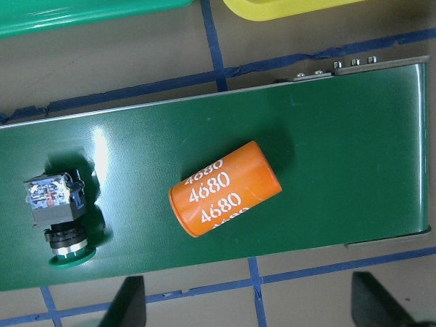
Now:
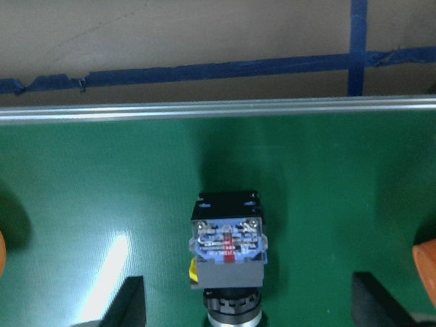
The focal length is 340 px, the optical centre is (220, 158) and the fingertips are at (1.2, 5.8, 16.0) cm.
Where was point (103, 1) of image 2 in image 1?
[54, 57]
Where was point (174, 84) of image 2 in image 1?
[106, 103]
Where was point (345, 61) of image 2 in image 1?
[212, 75]
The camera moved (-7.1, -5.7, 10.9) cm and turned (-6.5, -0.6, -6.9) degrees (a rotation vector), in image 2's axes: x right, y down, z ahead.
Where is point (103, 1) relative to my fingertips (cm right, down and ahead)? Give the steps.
Same point in image 1: (54, 57)
Lens distortion: small
Corrected for the turn = (54, 57) rotated by (6.5, 0.6, 6.9) degrees = (67, -6)
Parallax in x = 67 − 103 = -36 px
Pixels from centre = 67 − 220 = -153 px
Depth = (focal length × move right − pixels from centre × move ahead) ÷ parallax = (340 × (-7.1) − (-153) × 10.9) ÷ (-36) = (-2414 − (-1667.7)) ÷ (-36) = -746.3 ÷ (-36) = 20.7 cm
Right of the camera = (x − centre x) × depth ÷ focal length = (103 − 220) × 20.7 ÷ 340 = -7.1 cm
Down from the camera = (y − centre y) × depth ÷ focal length = (1 − 158) × 20.7 ÷ 340 = -9.6 cm
From the fingertips = (right, down, depth) − fingertips = (-7.1, -9.6, 20.7) − (1.2, 5.8, 16.0) = (-8.3, -15.4, 4.7) cm
Would the fingertips close on that exact spot? no
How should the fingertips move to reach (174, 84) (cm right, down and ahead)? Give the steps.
Same point in image 1: (106, 103)
Lens distortion: small
Corrected for the turn = (106, 103) rotated by (6.5, 0.6, 6.9) degrees = (117, 49)
Parallax in x = 117 − 174 = -57 px
Pixels from centre = 117 − 220 = -103 px
Depth = (focal length × move right − pixels from centre × move ahead) ÷ parallax = (340 × (-7.1) − (-103) × 10.9) ÷ (-57) = (-2414 − (-1122.7)) ÷ (-57) = -1291.3 ÷ (-57) = 22.7 cm
Right of the camera = (x − centre x) × depth ÷ focal length = (174 − 220) × 22.7 ÷ 340 = -3.1 cm
Down from the camera = (y − centre y) × depth ÷ focal length = (84 − 158) × 22.7 ÷ 340 = -4.9 cm
From the fingertips = (right, down, depth) − fingertips = (-3.1, -4.9, 22.7) − (1.2, 5.8, 16.0) = (-4.3, -10.7, 6.7) cm
Would the fingertips close on that exact spot? no
